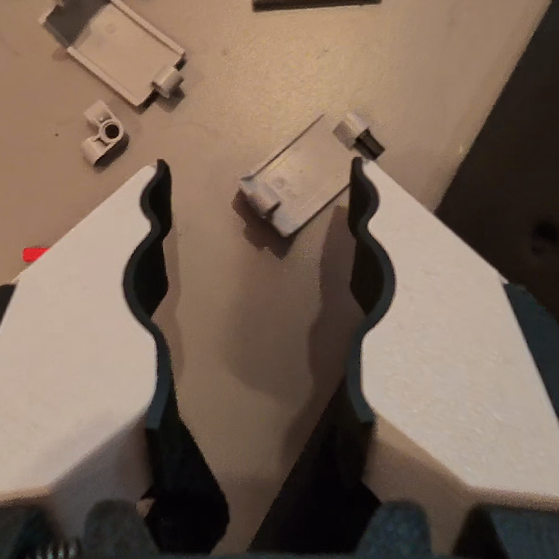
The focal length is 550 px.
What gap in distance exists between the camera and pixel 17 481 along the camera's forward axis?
65mm

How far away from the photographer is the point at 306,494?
159mm

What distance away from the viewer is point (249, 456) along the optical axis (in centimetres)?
17.4

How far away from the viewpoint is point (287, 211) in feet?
0.566

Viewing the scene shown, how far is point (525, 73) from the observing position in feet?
0.538

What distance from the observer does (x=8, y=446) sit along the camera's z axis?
0.068 m

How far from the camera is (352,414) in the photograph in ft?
0.249

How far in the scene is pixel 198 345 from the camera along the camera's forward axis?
0.173 meters
